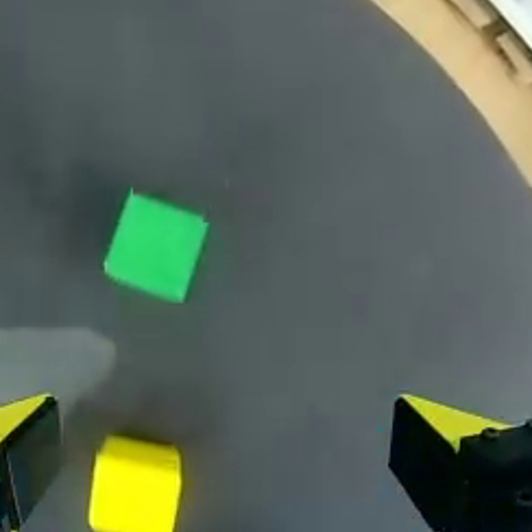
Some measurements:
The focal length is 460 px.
Looking at the green cube seen at (x=153, y=256), how wide is it? Reply in plain English. Answer: A grasp on the green cube seen at (x=153, y=256) requires a jaw opening of about 30mm.
